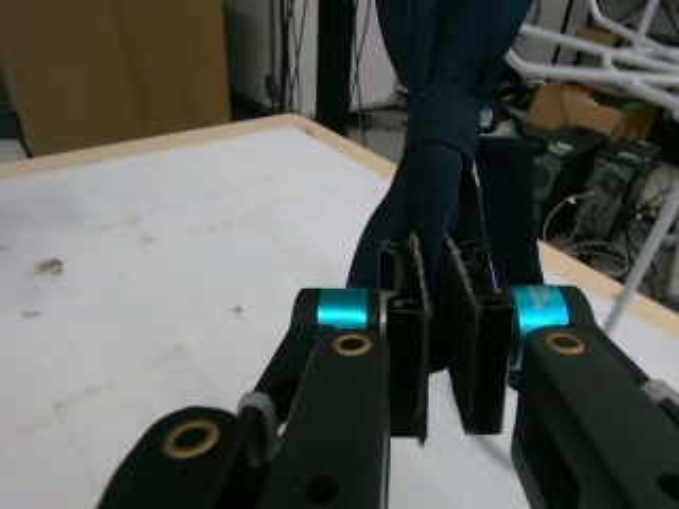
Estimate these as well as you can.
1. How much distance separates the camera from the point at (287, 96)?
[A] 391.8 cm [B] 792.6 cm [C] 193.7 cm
C
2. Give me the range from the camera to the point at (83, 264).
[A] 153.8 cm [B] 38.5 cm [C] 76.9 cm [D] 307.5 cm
B
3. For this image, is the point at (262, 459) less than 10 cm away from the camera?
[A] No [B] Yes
B
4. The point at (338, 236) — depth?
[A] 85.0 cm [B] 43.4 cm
B
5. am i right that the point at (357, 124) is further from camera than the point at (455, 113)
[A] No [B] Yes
B
